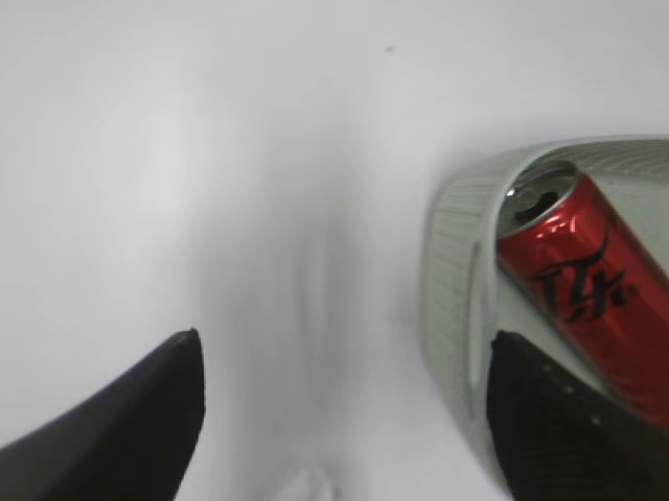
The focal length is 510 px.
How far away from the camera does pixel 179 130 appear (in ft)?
0.855

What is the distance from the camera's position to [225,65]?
0.859ft

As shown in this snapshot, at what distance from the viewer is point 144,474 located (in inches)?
3.47

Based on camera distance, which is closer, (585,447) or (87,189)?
(585,447)

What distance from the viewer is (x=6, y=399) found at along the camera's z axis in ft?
0.844

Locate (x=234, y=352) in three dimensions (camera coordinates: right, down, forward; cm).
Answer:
(-5.5, 6.6, 28.5)

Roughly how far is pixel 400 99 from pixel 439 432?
0.675 feet

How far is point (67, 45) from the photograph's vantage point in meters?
0.242

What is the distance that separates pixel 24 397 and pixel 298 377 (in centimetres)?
13.9

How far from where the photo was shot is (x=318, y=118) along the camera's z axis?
0.915 ft

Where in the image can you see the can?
(585, 282)

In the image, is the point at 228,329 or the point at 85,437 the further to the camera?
the point at 228,329

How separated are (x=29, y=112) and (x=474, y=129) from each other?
232mm

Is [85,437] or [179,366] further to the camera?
[179,366]

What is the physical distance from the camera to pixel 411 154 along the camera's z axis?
0.296 metres

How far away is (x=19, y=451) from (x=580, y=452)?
81mm

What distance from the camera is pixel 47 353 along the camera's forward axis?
10.21 inches

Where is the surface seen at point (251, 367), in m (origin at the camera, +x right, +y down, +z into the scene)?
(-0.047, 0.075, 0.288)
